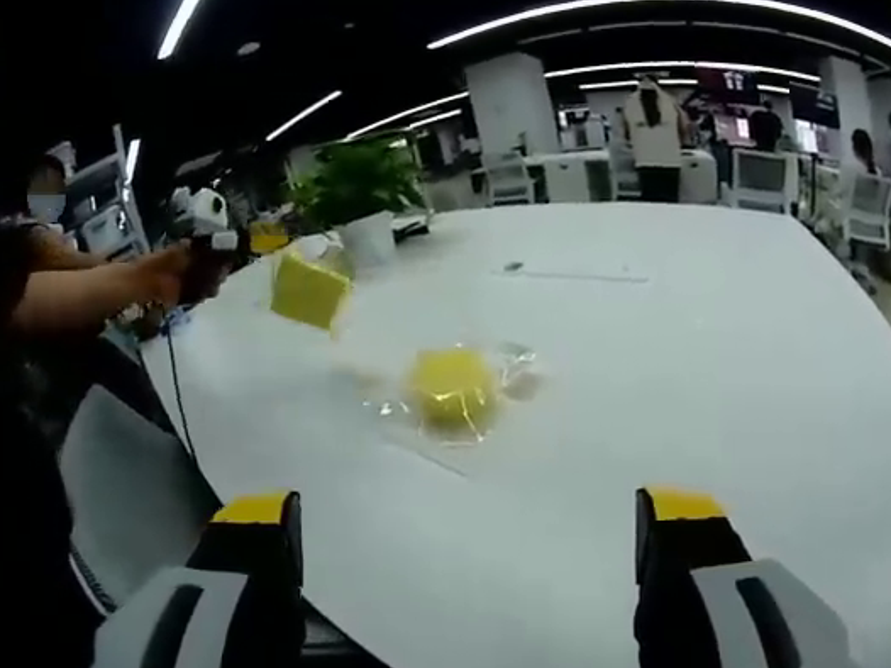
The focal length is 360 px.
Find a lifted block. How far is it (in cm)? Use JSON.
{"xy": [309, 289], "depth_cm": 36.0}
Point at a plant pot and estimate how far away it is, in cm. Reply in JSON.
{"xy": [371, 241], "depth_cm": 86.8}
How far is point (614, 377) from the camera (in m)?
0.337
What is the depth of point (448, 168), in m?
5.065
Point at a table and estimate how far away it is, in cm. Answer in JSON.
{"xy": [736, 378], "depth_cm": 28.2}
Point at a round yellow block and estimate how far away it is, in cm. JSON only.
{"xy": [453, 389], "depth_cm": 32.3}
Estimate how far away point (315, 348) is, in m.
0.550
